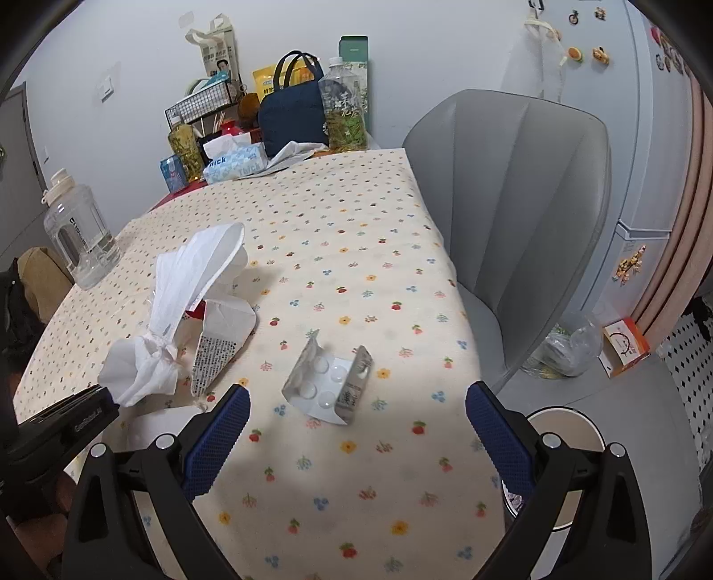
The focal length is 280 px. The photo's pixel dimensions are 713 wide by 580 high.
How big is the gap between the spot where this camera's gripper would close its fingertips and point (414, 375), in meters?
0.041

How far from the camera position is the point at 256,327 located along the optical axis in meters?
0.196

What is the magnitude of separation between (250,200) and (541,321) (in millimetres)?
514

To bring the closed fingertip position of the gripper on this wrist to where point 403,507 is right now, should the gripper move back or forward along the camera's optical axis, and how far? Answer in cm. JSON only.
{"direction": "back", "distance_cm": 2.8}

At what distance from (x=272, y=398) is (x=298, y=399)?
17 mm

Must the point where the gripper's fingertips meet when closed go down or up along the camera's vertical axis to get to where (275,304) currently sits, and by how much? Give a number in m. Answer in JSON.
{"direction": "up", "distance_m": 0.037}

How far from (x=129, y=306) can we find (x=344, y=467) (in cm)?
30.7

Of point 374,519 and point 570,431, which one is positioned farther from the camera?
point 570,431

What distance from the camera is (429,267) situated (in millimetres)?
221

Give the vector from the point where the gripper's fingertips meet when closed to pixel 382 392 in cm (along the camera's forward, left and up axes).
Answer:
(1.9, -1.4, -1.2)

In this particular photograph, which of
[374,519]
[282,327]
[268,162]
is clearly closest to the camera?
[374,519]

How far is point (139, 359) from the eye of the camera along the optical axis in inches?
5.63

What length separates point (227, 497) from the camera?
10.9 centimetres

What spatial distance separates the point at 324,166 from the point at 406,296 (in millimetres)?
383

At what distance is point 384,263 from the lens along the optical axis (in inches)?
9.04

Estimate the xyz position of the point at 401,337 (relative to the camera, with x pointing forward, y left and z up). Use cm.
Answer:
(17.3, -2.9, -2.0)

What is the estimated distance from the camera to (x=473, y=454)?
11.5 centimetres

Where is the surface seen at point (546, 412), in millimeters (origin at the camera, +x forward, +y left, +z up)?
(396, -358, -199)

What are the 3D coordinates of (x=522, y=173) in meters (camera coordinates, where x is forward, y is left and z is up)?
(0.400, -0.311, 0.249)

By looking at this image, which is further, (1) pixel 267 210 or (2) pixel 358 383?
(1) pixel 267 210

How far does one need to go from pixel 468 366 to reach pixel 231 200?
17.77 inches

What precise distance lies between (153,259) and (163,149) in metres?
0.878

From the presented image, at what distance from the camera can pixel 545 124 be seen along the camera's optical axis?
32.2cm

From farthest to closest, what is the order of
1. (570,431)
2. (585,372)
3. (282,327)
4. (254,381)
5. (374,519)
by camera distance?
(585,372) > (570,431) > (282,327) > (254,381) > (374,519)

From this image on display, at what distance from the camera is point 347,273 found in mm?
226

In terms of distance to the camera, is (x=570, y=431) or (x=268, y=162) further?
(x=268, y=162)

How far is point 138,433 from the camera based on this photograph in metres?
0.134
